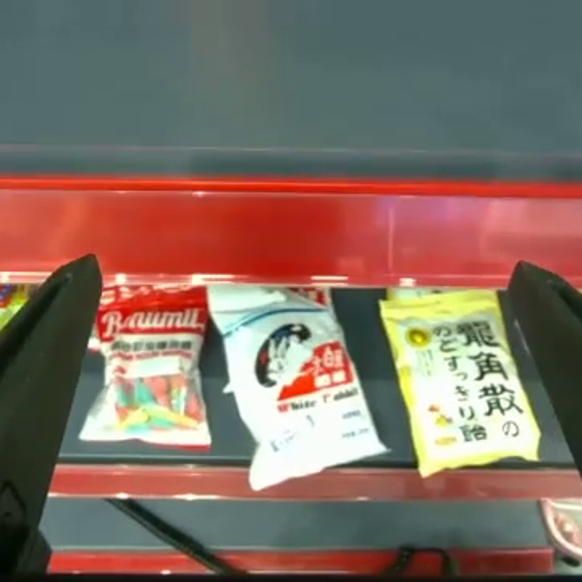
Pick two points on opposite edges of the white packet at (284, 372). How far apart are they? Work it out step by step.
True span ≈ 12.4 cm
Endpoints: (229, 389), (348, 354)
Apparent span = √((348 - 229)² + (389 - 354)²) = 124 px
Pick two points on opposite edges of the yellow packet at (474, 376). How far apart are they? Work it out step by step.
True span ≈ 12.4 cm
Endpoints: (402, 394), (515, 367)
Apparent span = √((515 - 402)² + (394 - 367)²) = 116 px
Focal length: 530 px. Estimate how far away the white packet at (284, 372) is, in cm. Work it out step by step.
Distance = focal length · true span / apparent span = 530 · 12.4 / 124 = 53.0 cm
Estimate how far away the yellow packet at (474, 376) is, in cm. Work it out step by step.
Distance = focal length · true span / apparent span = 530 · 12.4 / 116 = 56.7 cm
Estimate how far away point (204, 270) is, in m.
0.188
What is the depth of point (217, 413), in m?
0.544
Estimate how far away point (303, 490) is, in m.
0.524
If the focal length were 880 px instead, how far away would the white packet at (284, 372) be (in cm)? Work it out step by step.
Distance = focal length · true span / apparent span = 880 · 12.4 / 124 = 88.0 cm
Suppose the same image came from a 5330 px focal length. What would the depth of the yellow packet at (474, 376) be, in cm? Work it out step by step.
Distance = focal length · true span / apparent span = 5330 · 12.4 / 116 = 569.8 cm
